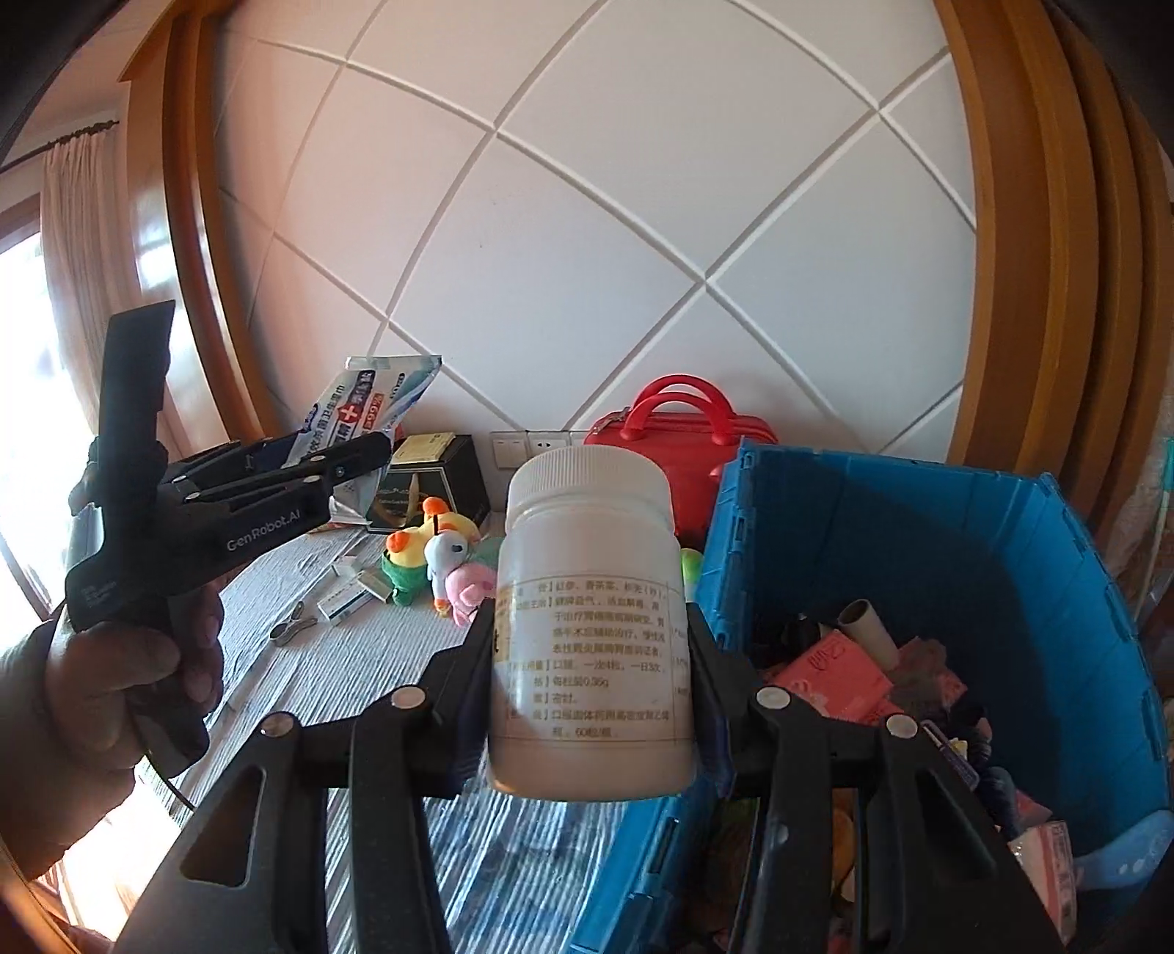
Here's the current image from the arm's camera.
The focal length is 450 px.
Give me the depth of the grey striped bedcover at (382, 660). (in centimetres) 64.2 centimetres
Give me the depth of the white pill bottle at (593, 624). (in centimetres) 8.4 centimetres
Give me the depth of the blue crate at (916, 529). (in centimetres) 41.6 centimetres
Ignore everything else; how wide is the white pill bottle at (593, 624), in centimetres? 4.1 centimetres
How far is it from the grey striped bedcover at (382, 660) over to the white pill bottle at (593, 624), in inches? 27.2 inches
